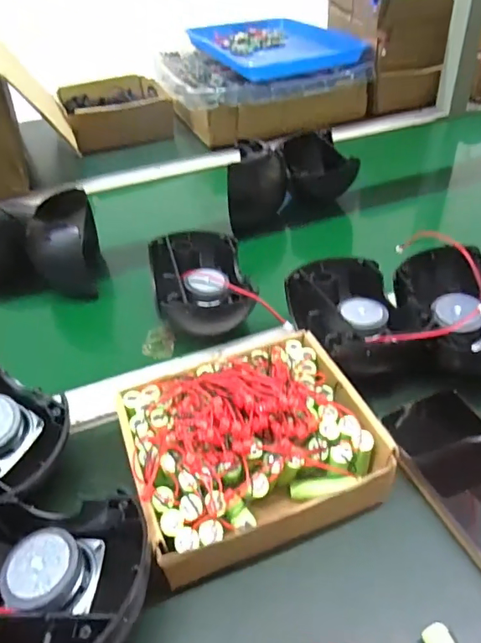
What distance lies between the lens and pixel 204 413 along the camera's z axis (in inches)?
12.26

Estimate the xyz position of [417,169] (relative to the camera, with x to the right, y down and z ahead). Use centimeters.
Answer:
(34.7, -29.6, 95.9)

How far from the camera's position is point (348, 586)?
1.015 feet

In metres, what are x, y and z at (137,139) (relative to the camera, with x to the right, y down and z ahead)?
(-0.182, -0.321, 0.866)

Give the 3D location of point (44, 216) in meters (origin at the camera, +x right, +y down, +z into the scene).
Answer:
(-0.219, -0.117, 0.549)

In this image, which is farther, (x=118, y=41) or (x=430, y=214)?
(x=118, y=41)

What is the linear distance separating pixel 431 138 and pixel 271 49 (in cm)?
34.8

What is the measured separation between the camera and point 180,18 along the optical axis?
1407mm

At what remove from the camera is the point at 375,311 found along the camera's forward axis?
424 millimetres

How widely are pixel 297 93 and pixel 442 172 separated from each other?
13.79 inches

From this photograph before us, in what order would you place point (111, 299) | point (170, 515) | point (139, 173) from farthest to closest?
1. point (139, 173)
2. point (111, 299)
3. point (170, 515)

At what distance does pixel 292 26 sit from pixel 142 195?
486mm

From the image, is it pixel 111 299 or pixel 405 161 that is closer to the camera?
pixel 111 299

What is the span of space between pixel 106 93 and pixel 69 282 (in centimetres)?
62.4

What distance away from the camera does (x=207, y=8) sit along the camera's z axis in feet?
4.63

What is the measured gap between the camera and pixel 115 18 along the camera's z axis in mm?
1383

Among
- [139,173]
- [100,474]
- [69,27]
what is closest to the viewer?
[100,474]

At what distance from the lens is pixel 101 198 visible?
867 mm

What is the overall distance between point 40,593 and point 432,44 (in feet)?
3.13

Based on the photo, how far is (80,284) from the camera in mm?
514

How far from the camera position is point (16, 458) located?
37.2cm

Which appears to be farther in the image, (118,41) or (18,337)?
(118,41)

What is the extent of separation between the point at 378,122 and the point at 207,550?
847 millimetres
